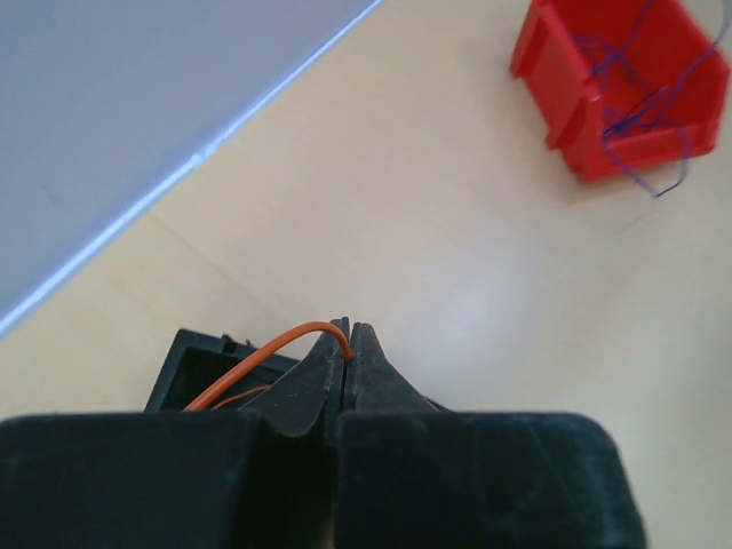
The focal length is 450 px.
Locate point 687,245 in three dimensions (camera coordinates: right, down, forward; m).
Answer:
(0.269, -0.030, 0.373)

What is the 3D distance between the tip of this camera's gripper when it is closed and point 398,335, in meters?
0.200

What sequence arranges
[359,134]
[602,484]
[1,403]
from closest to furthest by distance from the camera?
[602,484] → [1,403] → [359,134]

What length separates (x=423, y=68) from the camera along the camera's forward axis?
1.460 feet

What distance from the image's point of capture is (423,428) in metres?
0.033

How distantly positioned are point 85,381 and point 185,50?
0.855 feet

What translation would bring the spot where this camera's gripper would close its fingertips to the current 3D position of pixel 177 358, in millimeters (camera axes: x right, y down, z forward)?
(-105, 29, 109)

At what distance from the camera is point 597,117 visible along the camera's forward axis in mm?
339

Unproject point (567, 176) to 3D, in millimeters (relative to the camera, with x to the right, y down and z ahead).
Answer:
(177, -93, 398)

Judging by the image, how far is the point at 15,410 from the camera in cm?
32.4

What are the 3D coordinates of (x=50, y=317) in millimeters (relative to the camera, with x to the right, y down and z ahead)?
(-252, 29, 350)

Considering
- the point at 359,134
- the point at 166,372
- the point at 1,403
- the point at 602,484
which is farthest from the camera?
the point at 359,134

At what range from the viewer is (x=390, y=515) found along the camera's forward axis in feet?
0.097

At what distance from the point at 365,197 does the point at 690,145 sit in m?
0.271

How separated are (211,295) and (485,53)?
359mm

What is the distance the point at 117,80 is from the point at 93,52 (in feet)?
0.082

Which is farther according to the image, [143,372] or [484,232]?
[484,232]

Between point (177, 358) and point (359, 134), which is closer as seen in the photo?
point (177, 358)

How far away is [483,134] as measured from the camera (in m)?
0.415

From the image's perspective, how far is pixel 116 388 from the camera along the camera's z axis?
1.085 ft

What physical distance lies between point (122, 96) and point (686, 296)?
1.501 ft

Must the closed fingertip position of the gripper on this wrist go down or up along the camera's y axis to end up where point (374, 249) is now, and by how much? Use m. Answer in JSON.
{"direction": "up", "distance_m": 0.042}

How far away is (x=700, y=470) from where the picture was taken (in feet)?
1.016

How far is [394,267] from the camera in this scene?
36.6cm

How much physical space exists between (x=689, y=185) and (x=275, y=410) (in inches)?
17.76

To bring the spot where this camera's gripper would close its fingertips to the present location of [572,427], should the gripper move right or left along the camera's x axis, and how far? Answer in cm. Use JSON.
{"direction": "right", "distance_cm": 2.1}

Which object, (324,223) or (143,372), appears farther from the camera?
(324,223)
